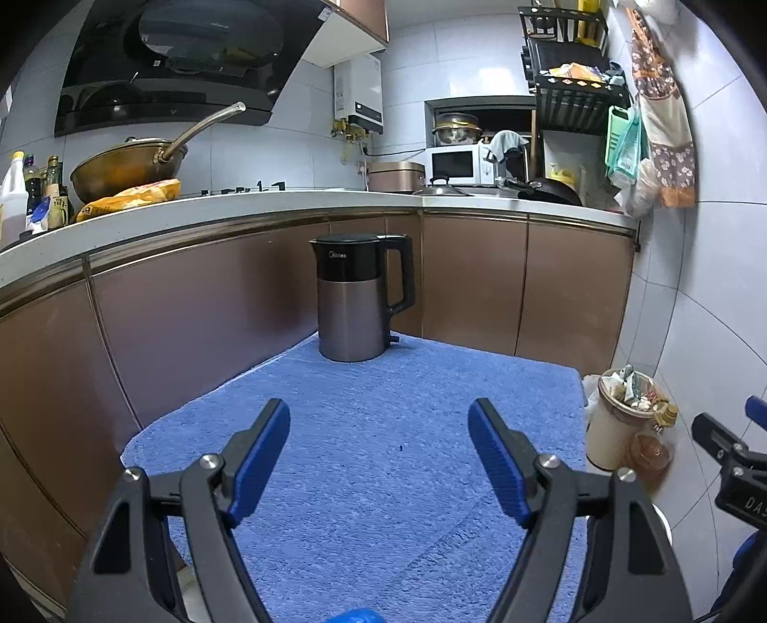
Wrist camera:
Question: What does the electric kettle measure across?
Answer: 0.193 m.

Question: how far away is the electric kettle from the camera in this shot
Answer: 0.559 m.

Question: quick check: the blue cloth @ (379, 511) or the microwave closer to cam?
Answer: The blue cloth.

